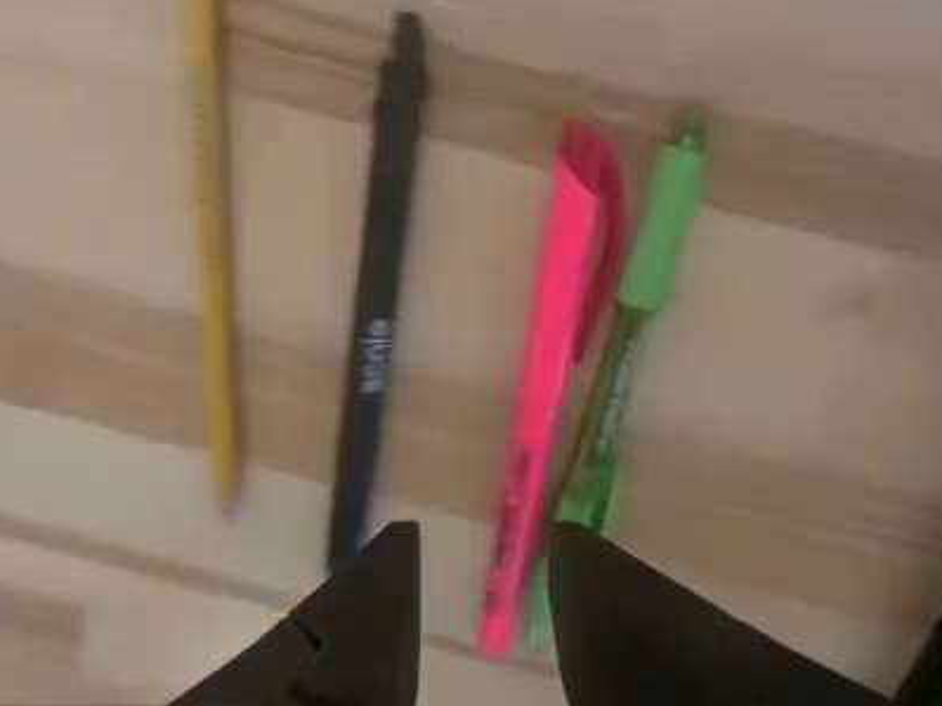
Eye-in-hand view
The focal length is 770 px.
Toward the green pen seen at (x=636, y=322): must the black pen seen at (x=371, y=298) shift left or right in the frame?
right
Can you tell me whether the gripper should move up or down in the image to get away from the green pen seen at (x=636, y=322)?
down
